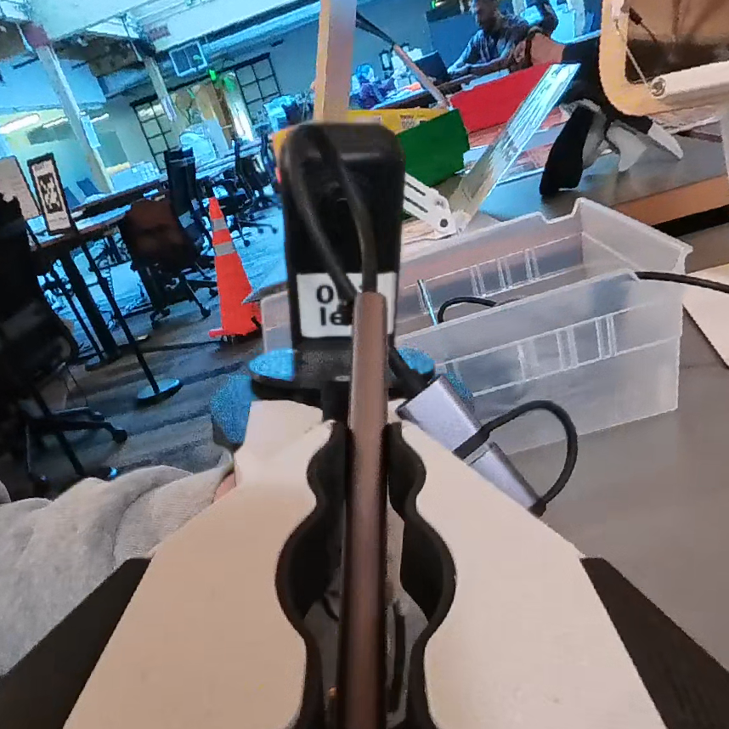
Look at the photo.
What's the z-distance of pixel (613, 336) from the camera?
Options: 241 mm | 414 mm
414 mm
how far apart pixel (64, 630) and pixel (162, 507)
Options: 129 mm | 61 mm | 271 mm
271 mm
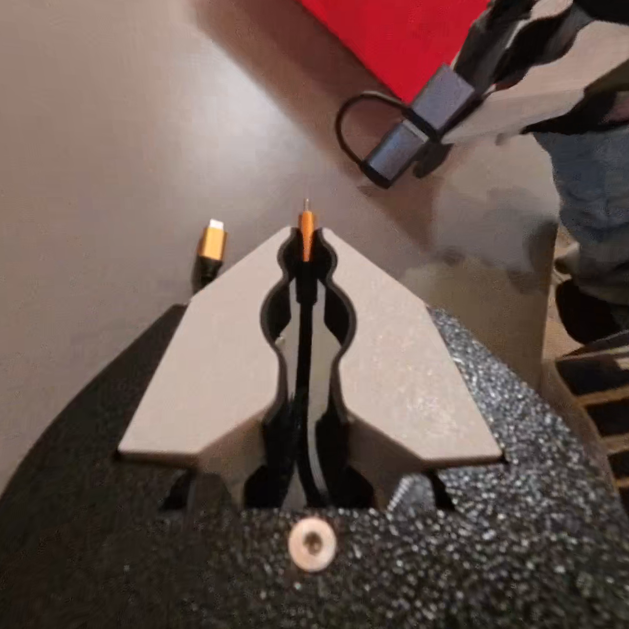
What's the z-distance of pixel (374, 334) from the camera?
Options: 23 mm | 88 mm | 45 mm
88 mm
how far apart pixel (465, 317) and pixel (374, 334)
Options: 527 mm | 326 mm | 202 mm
202 mm
